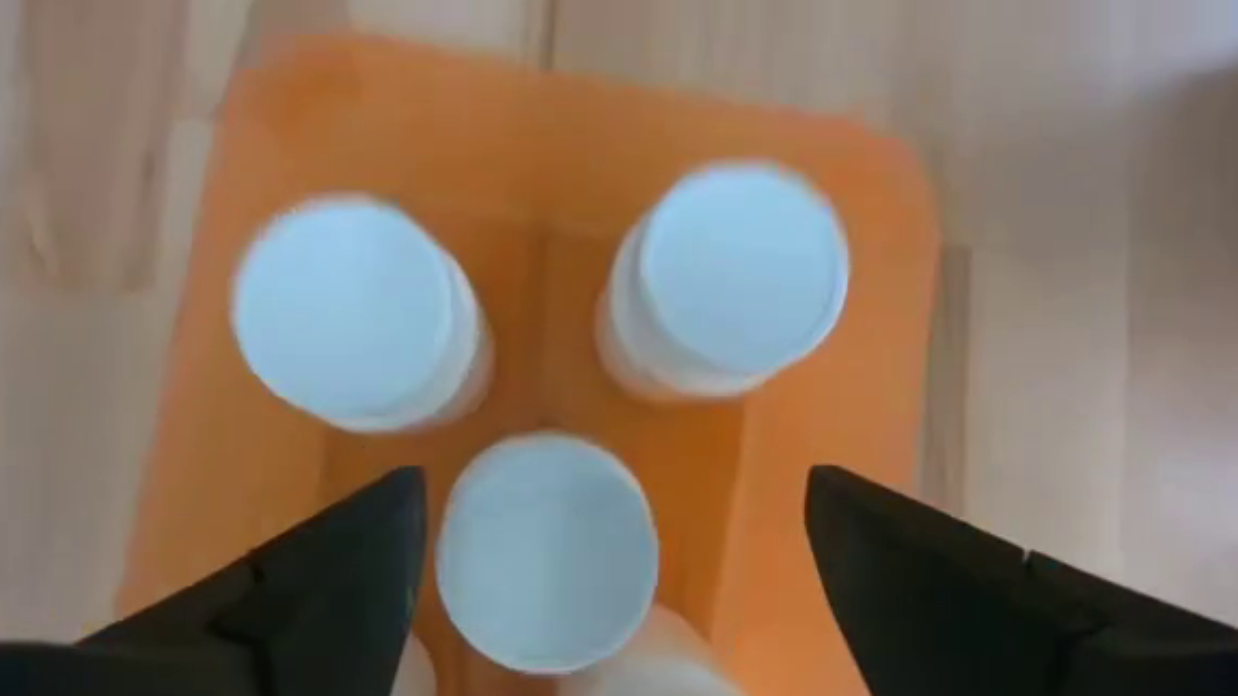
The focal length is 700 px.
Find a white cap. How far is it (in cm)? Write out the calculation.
Pixel: (551, 537)
Opposite edges: (546, 434), (546, 673)
Apparent size = 673 - 434 = 239 px
True size ~ 3.7 cm
Depth = focal length * true size / apparent size = 700 * 3.7 / 239 = 10.8 cm
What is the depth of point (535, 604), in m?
0.11
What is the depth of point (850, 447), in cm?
18.7
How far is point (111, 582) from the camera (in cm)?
17.8
